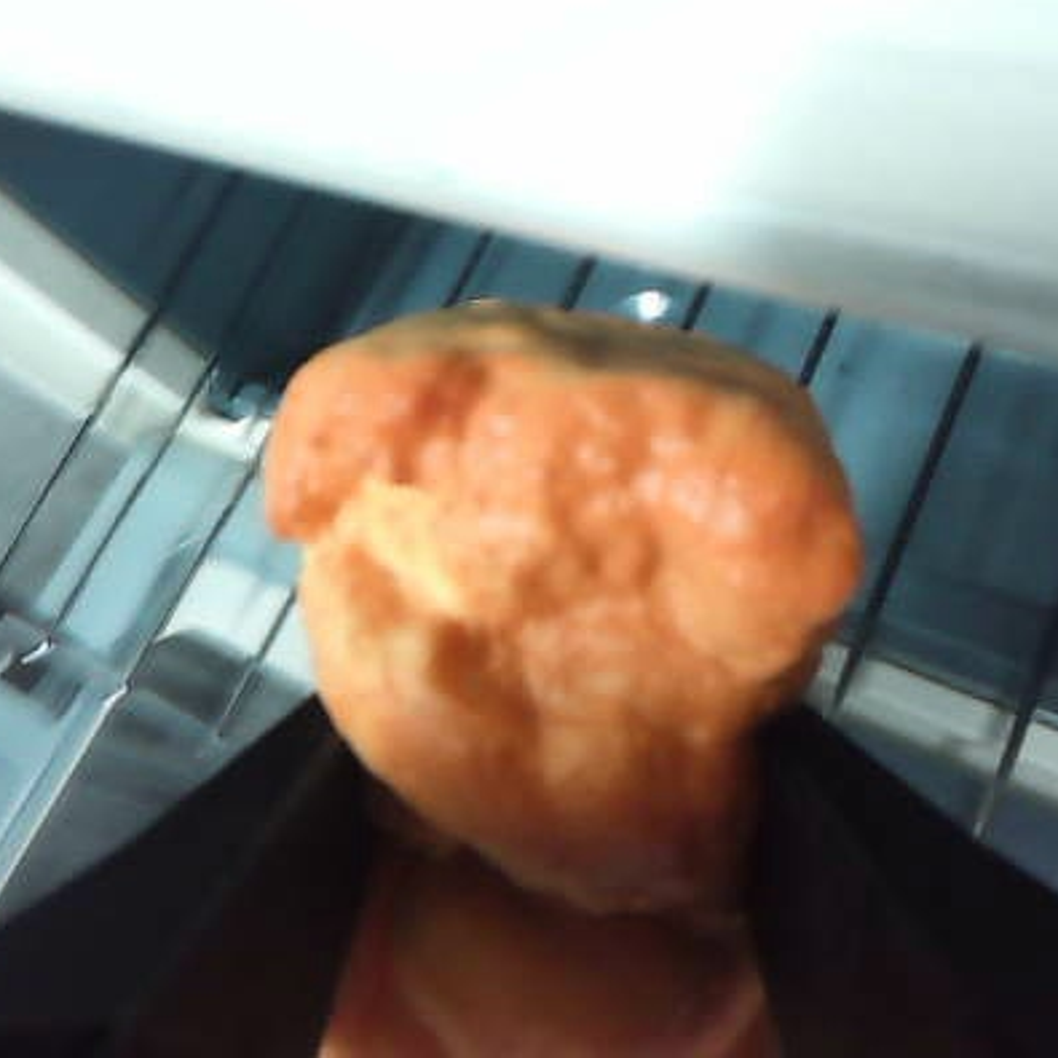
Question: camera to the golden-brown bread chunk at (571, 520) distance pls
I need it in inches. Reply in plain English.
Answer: The estimated depth of the golden-brown bread chunk at (571, 520) from the camera is 4 inches.

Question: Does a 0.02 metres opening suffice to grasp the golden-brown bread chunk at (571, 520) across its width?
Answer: No.

